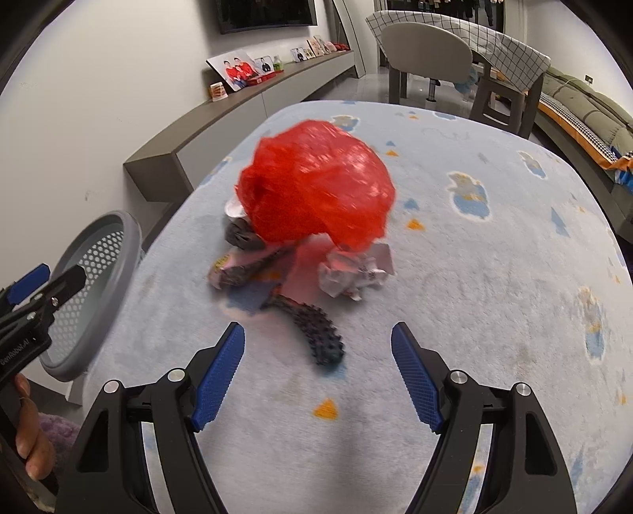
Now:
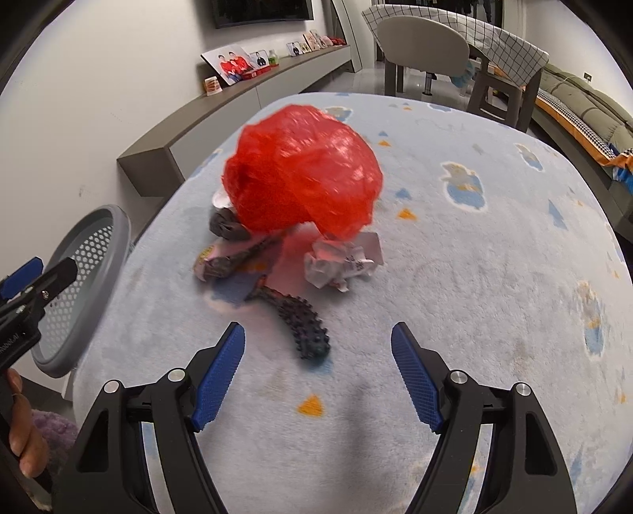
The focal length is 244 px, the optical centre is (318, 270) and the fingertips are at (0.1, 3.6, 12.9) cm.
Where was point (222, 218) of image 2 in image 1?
[237, 228]
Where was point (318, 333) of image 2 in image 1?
[332, 340]
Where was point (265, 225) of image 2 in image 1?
[280, 235]
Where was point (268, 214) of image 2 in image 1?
[283, 225]
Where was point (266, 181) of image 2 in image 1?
[282, 194]
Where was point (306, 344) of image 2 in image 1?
[321, 350]
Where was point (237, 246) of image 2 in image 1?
[252, 256]
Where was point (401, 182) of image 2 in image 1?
[409, 192]
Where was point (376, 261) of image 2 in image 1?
[387, 271]
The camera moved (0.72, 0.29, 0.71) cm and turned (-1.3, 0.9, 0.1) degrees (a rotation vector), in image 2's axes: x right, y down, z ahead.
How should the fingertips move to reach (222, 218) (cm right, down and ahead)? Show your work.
In image 1: (237, 228)
Lens distortion: too large to triangulate
Depth by eye ≈ 17.3 cm
Right of the camera ≈ -7.3 cm
Down from the camera ≈ -4.0 cm
Offset = (right, down, depth) − fingertips = (-7.3, -4.0, 17.3) − (0.1, 3.6, 12.9) = (-7.4, -7.6, 4.4) cm
Would the fingertips close on that exact spot? no
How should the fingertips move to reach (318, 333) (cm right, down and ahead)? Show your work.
In image 1: (332, 340)
Lens distortion: too large to triangulate
Depth by eye ≈ 14.4 cm
Right of the camera ≈ 0.0 cm
Down from the camera ≈ 3.9 cm
Offset = (right, down, depth) − fingertips = (0.0, 3.9, 14.4) − (0.1, 3.6, 12.9) = (-0.1, 0.3, 1.5) cm
Would the fingertips close on that exact spot? maybe
